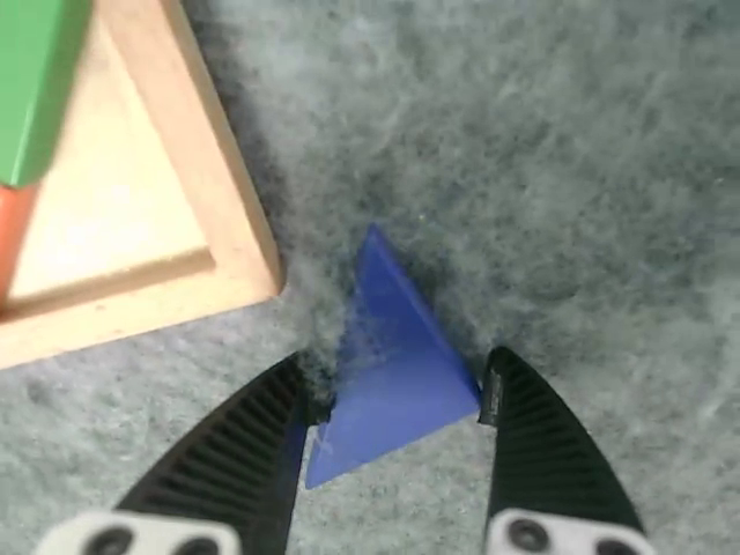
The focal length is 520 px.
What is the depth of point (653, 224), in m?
0.102
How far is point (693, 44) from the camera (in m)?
0.088
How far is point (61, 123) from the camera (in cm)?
9.6
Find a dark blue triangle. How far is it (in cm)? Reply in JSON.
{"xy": [389, 348], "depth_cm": 11.0}
